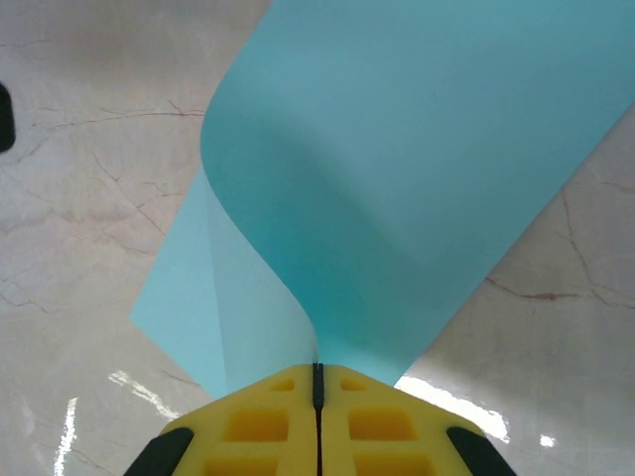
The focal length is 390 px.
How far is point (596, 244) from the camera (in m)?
0.095
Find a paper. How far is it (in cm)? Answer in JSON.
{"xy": [387, 141], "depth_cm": 11.0}
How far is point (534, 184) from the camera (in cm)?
9.8
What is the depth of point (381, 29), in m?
0.107
